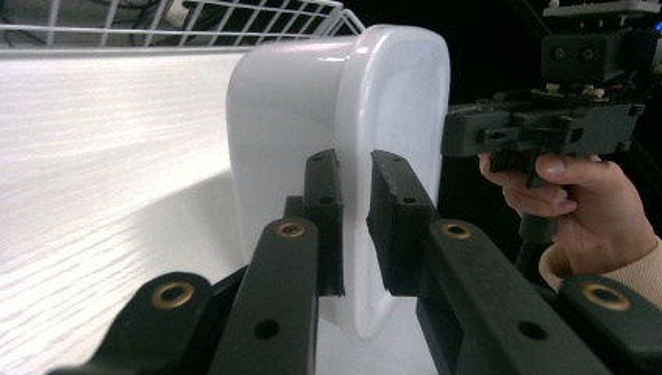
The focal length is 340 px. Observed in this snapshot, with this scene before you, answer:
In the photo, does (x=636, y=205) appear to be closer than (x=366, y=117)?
No

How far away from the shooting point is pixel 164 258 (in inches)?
12.16

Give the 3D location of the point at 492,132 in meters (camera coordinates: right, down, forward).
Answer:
(0.097, -0.033, 0.203)

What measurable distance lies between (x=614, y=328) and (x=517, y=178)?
0.21 m

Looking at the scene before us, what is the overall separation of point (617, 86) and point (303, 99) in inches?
8.23

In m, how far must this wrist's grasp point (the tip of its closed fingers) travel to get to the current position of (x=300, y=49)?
0.08

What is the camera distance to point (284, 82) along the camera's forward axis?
0.15 metres

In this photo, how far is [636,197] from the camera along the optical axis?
0.24 meters

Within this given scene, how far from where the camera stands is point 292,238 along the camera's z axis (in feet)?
0.23

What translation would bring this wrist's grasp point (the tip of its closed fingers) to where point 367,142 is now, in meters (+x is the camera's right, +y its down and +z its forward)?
(0.009, -0.012, 0.020)

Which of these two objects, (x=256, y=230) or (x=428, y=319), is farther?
(x=256, y=230)

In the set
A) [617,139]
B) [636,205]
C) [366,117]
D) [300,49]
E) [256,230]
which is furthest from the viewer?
[636,205]

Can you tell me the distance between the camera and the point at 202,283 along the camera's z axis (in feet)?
0.20

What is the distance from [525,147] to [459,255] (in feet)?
0.56

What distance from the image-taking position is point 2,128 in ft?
0.92

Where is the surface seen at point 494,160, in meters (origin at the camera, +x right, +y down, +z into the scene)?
(0.117, -0.020, 0.243)

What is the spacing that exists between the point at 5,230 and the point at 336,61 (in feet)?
0.94

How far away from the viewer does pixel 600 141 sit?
0.20 metres

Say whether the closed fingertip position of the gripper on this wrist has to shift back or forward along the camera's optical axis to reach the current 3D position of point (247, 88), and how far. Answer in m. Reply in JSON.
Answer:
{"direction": "forward", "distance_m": 0.055}

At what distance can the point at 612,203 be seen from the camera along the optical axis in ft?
0.79

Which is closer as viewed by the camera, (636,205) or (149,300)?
(149,300)

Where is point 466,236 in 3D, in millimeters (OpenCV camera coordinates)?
(29, 11, 73)

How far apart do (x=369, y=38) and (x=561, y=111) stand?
0.14m

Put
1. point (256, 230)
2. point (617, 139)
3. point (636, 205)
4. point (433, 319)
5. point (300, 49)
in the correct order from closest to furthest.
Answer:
1. point (433, 319)
2. point (300, 49)
3. point (256, 230)
4. point (617, 139)
5. point (636, 205)

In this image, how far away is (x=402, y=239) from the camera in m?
0.08

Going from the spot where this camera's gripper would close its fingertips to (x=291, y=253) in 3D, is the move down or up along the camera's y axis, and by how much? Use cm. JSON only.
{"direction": "down", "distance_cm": 1.8}

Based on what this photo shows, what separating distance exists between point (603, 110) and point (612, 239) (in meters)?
0.12
